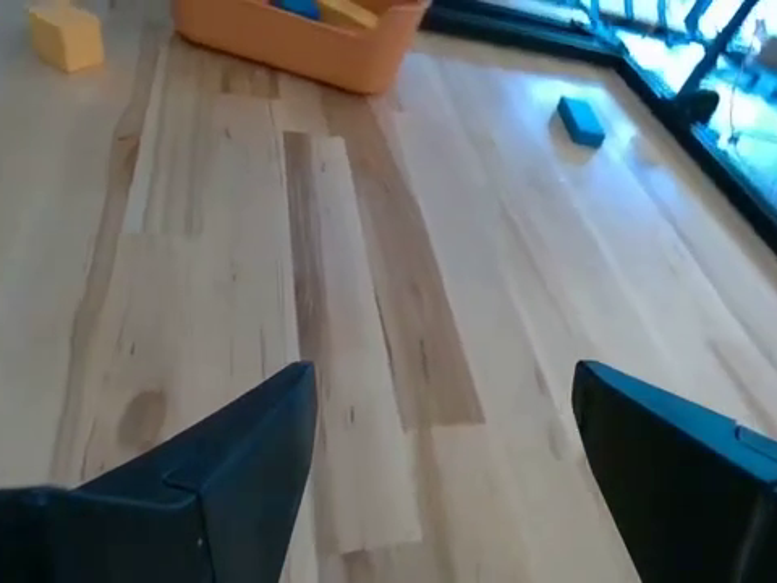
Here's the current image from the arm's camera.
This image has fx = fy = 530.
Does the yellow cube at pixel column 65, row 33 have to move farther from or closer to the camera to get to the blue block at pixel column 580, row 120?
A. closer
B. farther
B
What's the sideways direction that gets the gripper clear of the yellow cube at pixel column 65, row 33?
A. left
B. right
B
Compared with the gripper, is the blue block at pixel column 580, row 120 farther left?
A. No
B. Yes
A
